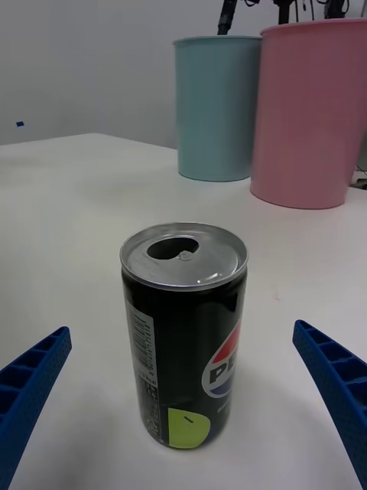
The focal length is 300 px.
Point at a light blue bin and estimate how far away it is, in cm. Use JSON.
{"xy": [215, 89], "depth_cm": 47.2}
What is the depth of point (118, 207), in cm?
44.5
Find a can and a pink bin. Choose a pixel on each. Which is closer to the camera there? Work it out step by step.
Can: pixel (183, 302), depth ≈ 10.4 cm
Pink bin: pixel (311, 119), depth ≈ 37.3 cm
Compare the depths: 10.4 < 37.3
Answer: can
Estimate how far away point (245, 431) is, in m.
0.158
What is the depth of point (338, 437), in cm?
15.5
